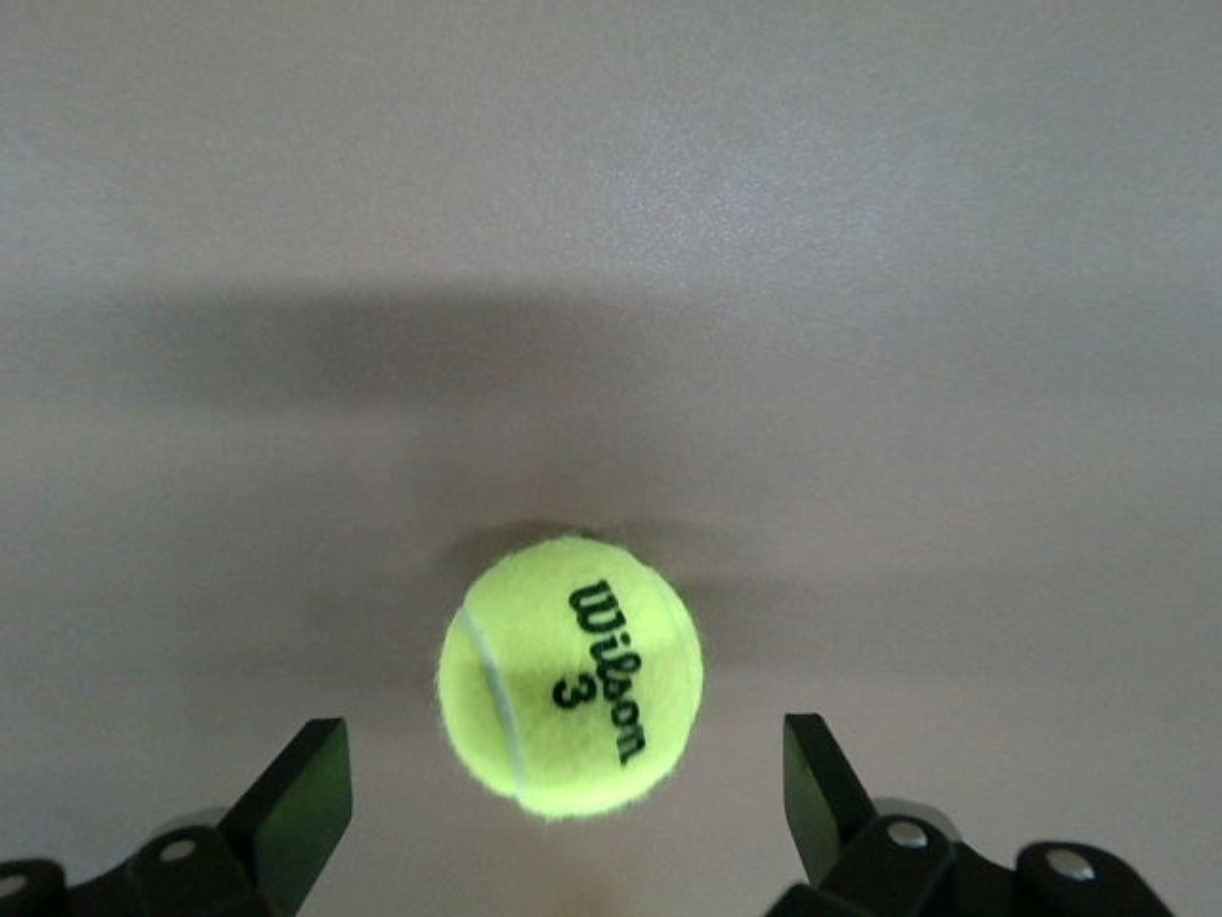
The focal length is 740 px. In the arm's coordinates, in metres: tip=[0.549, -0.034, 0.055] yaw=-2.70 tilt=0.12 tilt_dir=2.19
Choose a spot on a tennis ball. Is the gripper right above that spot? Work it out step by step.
Tennis ball: pixel (569, 669)
Going straight down, the gripper lands at: (566, 726)
Gap right in the picture ~ 0.001 m
Gap up in the picture ~ 0.011 m
Picture right, in the arm's axes = (cos(yaw), sin(yaw)) = (cos(-2.70), sin(-2.70)) = (-0.904, -0.427)
Picture up, in the arm's axes = (-sin(yaw), cos(yaw)) = (0.427, -0.904)
Move = gap right * picture right + gap up * picture up = 0.001 * (-0.904, -0.427) + 0.011 * (0.427, -0.904) = (0.004, -0.010) m
Target = tip + move = (0.549, -0.034) + (0.004, -0.010) = (0.553, -0.044) m
Length of the move = sqrt(0.004**2 + (-0.010)**2) = 0.011 m
Lined up (within 0.02 m)? 0.011 < 0.02, so yes
